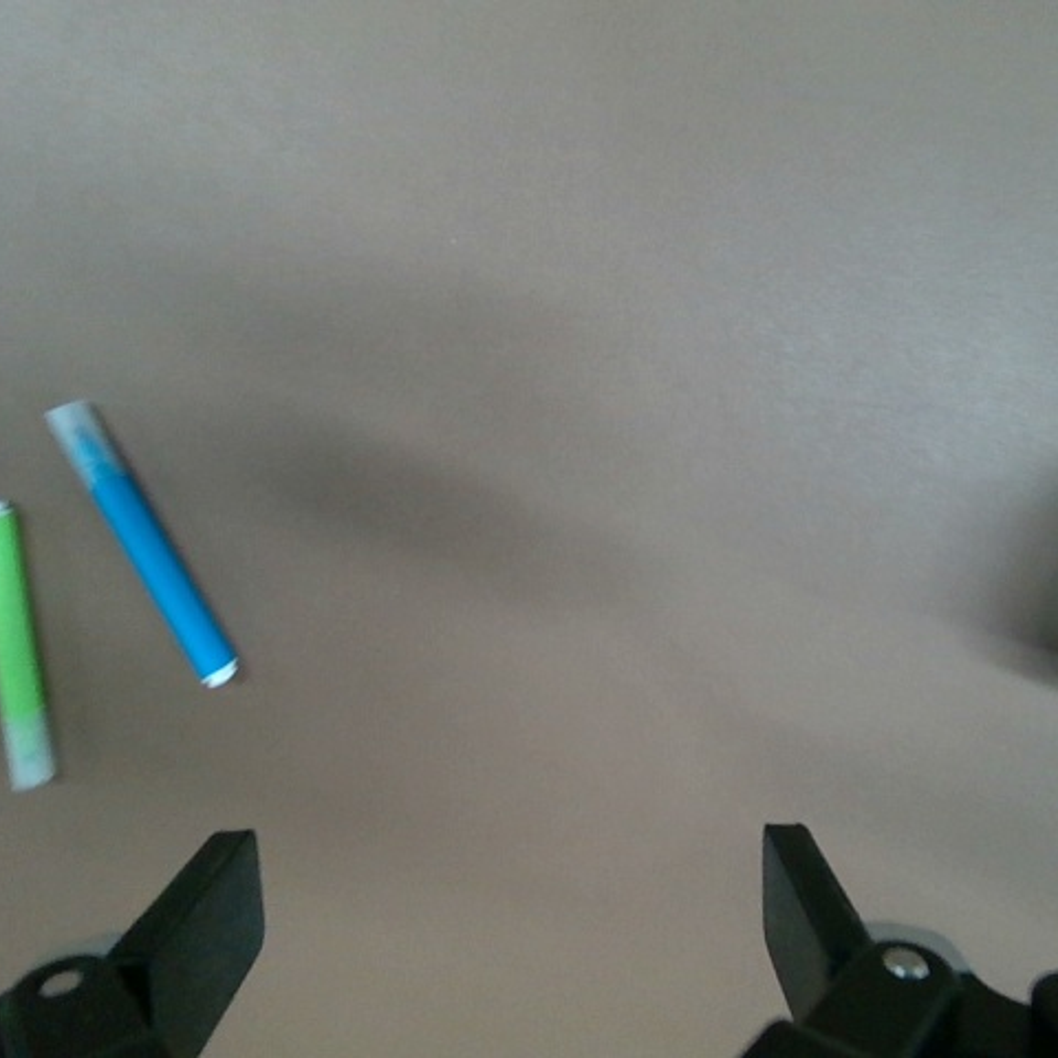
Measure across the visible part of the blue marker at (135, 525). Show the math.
Physical span ≈ 13.3 cm
Opposite edges: (64, 404), (228, 681)
Span in pixels = √((228 - 64)² + (681 - 404)²) = 322 px
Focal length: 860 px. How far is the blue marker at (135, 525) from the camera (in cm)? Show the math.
Distance = focal length · physical span / span in pixels = 860 · 13.3 / 322 = 35.5 cm
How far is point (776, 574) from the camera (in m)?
0.35
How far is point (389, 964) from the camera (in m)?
0.41
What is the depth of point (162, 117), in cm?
32.7
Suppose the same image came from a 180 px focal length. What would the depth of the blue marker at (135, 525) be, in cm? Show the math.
Distance = focal length · physical span / span in pixels = 180 · 13.3 / 322 = 7.4 cm
